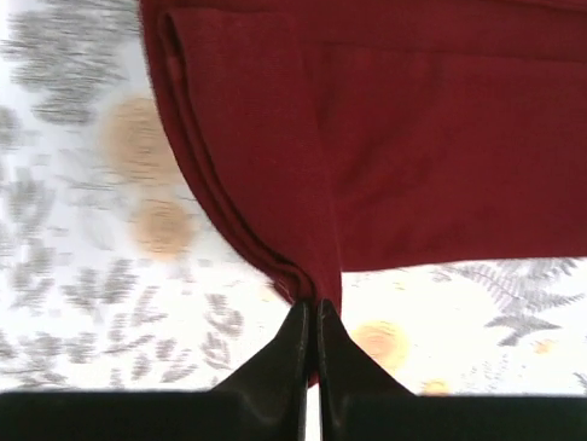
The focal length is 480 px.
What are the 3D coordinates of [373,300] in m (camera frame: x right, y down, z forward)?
(0.047, 0.046, 0.271)

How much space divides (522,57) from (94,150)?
220mm

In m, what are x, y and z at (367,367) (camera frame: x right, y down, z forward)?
(0.014, 0.028, 0.089)

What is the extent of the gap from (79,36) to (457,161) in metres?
0.19

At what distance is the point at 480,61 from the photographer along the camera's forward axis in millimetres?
244

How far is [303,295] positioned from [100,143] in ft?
0.44

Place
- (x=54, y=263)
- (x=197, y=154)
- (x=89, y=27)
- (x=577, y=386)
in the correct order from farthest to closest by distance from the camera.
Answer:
(x=577, y=386)
(x=54, y=263)
(x=89, y=27)
(x=197, y=154)

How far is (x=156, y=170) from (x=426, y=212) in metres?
0.14

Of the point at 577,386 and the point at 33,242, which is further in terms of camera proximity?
the point at 577,386

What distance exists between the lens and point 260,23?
0.21 m

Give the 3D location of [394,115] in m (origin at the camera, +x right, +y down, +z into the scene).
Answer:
(0.051, -0.053, 0.242)

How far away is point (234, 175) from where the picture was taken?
7.37 inches

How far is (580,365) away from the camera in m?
0.31

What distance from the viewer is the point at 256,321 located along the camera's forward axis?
26.1cm

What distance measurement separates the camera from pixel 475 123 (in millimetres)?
251

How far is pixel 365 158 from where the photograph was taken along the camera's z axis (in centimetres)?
24.5

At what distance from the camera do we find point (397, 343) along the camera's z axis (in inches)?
11.07

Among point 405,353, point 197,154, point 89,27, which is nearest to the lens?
point 197,154

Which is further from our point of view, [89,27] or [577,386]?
[577,386]

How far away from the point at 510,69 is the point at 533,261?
117 millimetres

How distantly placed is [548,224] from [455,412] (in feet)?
0.91

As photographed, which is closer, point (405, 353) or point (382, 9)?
point (382, 9)

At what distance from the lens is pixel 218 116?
0.625ft
